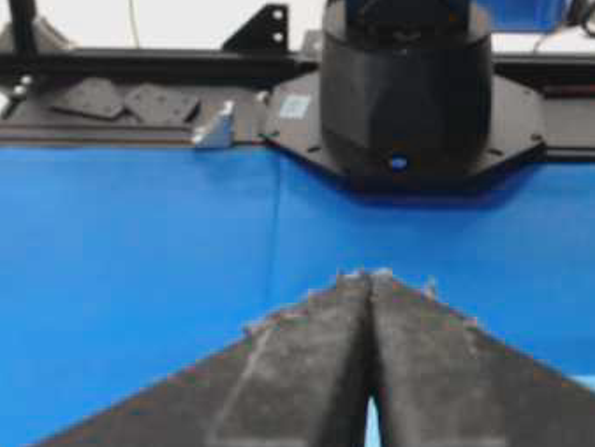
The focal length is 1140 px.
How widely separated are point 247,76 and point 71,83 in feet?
0.472

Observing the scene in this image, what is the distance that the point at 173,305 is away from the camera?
66.6 centimetres

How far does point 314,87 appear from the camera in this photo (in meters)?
0.884

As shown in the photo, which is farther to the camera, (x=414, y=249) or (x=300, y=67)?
(x=300, y=67)

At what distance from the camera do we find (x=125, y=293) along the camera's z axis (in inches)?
26.72

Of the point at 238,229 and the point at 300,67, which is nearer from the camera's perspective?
the point at 238,229

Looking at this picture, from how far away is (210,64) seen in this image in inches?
37.30

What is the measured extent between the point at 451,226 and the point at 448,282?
70mm

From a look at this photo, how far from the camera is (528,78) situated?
93.4 cm

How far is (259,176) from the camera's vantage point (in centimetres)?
80.6

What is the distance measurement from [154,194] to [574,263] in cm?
28.5

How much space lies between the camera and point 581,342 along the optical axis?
62.6 centimetres

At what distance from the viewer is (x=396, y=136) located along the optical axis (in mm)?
768

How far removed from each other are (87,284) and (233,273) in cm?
8.6

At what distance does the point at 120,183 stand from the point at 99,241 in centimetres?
7.7

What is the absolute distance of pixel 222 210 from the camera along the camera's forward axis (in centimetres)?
76.3

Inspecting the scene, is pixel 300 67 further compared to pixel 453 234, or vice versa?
pixel 300 67

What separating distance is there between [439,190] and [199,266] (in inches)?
6.90

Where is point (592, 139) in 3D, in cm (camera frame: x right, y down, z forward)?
(22.1, -6.3, 84.6)

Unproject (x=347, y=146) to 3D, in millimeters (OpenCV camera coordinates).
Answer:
(35, -53, 794)

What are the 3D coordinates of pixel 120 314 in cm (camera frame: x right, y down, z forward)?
(-10.0, 5.2, 65.8)
